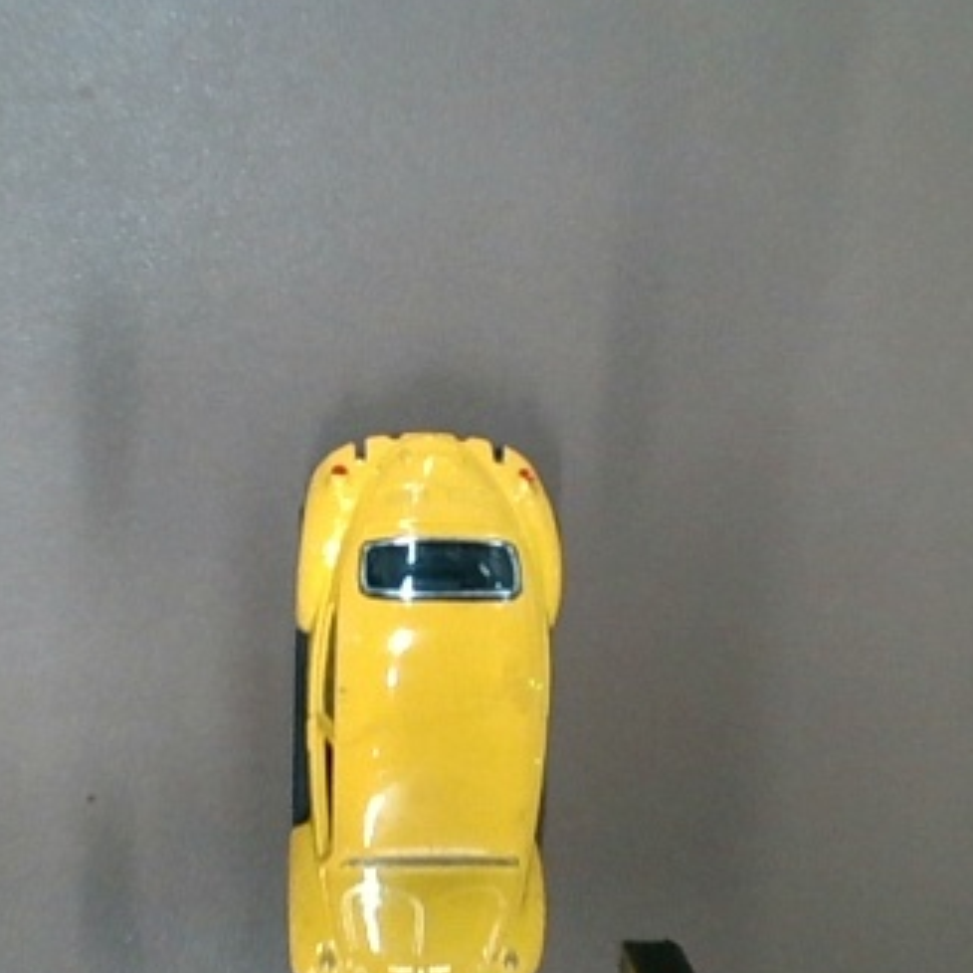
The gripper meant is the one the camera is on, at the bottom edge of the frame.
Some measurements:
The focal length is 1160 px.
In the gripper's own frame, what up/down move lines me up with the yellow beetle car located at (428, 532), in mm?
The up/down offset of the yellow beetle car located at (428, 532) from the tool axis, in the gripper frame, is 57 millimetres up.

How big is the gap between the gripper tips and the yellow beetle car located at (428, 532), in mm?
The separation between the fingertips and the yellow beetle car located at (428, 532) measures 72 millimetres.

